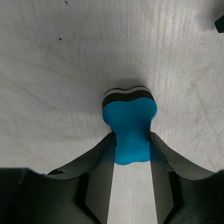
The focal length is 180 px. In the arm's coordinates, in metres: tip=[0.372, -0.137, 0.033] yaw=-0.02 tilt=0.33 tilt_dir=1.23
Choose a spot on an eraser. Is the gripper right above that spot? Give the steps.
Eraser: pixel (129, 119)
Spot straight below the gripper: (132, 136)
Offset right in the image ≈ -0.002 m
Offset up in the image ≈ 0.021 m
Image right, in the arm's axes = (cos(yaw), sin(yaw)) = (cos(-0.02), sin(-0.02)) = (1.000, -0.020)
Image up, in the arm's axes = (-sin(yaw), cos(yaw)) = (0.020, 1.000)
Move = offset right × image right + offset up × image up = -0.002 × (1.000, -0.020) + 0.021 × (0.020, 1.000) = (-0.002, 0.021) m
New position = tip + move = (0.372, -0.137) + (-0.002, 0.021) = (0.370, -0.116) m
Distance to move = √((-0.002)² + 0.021²) = 0.021 m
Lined up (within 0.02 m)? 0.021 ≥ 0.02, so no
